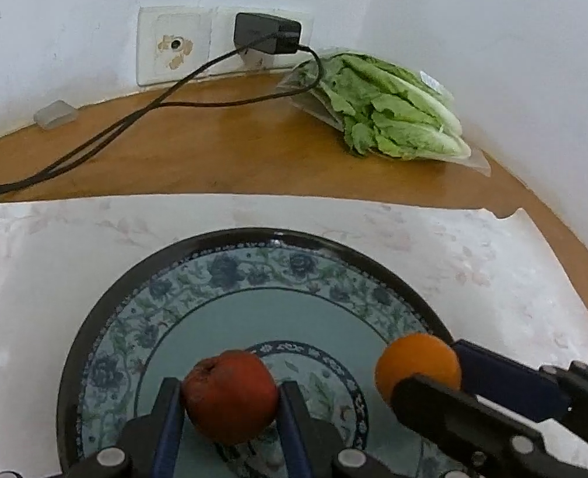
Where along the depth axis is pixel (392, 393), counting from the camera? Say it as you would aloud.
One hundred eleven millimetres.
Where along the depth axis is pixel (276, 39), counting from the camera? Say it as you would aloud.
Three hundred thirty-seven millimetres.
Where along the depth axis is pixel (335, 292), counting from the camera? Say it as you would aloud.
One hundred seventy-nine millimetres.
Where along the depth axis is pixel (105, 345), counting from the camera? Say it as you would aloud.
One hundred eighteen millimetres.
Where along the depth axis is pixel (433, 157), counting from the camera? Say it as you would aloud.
Three hundred forty-nine millimetres.
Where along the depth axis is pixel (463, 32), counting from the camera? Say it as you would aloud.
Four hundred fifty-one millimetres.
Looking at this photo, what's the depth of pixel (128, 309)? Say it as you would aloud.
One hundred thirty-two millimetres.
